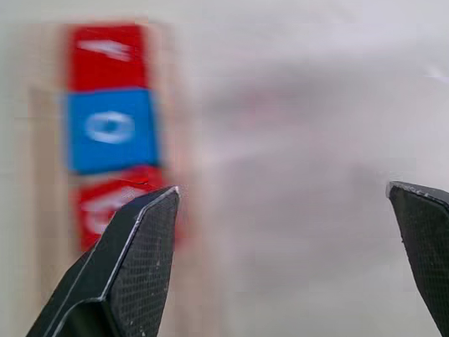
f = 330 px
In the actual world, the blue block located at <110, 129> is how far from the red block located at <107, 54>? Reply in plain English.

I get 3.4 cm.

Is the red block located at <107, 54> small enough across to fit a 6 cm opening?

yes

At what distance from the camera does the red block located at <107, 54> appear? Reply in plain English.

I'd estimate 13.3 cm.

With the gripper opened to 2 cm, will the blue block located at <110, 129> fit between the fingers?

no

